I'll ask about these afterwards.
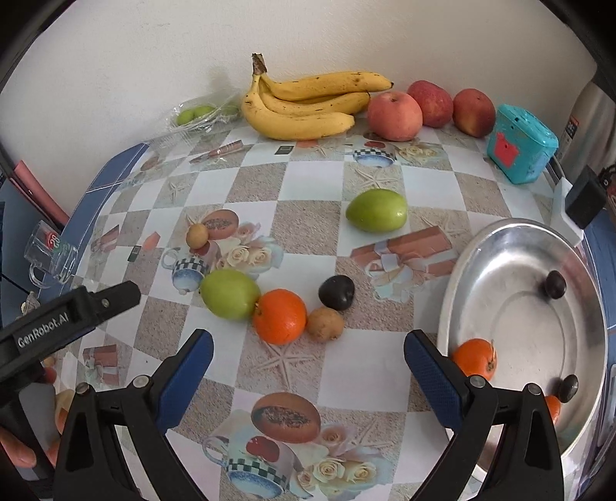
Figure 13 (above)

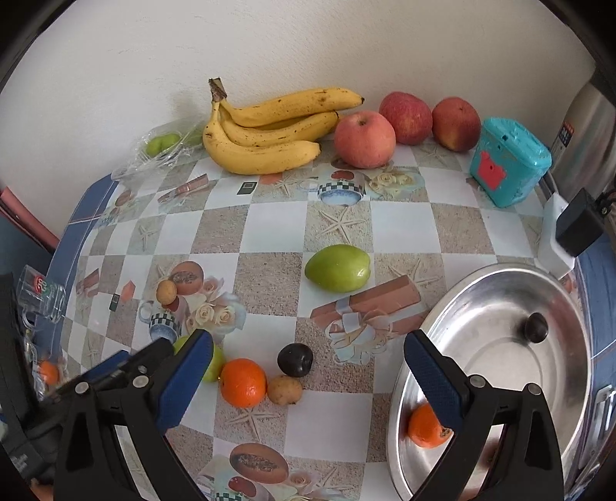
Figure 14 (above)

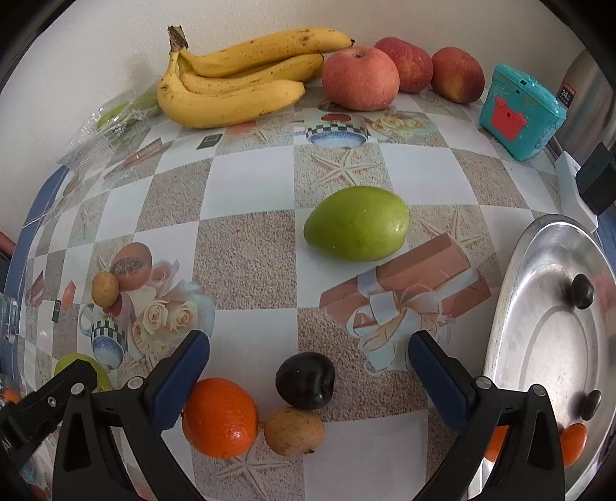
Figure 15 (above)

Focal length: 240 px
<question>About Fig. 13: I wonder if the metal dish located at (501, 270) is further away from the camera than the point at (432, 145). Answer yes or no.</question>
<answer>no</answer>
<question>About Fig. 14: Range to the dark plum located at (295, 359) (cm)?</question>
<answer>16.2 cm</answer>
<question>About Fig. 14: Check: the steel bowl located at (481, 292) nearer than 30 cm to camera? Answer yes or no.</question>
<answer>yes</answer>
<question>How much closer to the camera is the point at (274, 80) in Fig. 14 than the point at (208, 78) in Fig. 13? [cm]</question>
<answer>4.2 cm</answer>
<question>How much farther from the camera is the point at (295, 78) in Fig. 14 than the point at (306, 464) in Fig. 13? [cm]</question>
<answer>14.7 cm</answer>
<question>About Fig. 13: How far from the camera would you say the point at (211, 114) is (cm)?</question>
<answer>28.1 cm</answer>
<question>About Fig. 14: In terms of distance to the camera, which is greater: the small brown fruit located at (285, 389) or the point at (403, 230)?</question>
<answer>the point at (403, 230)</answer>
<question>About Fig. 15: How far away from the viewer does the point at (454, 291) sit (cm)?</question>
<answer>11.6 cm</answer>
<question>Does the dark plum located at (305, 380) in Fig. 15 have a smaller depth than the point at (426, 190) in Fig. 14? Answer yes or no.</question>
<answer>yes</answer>
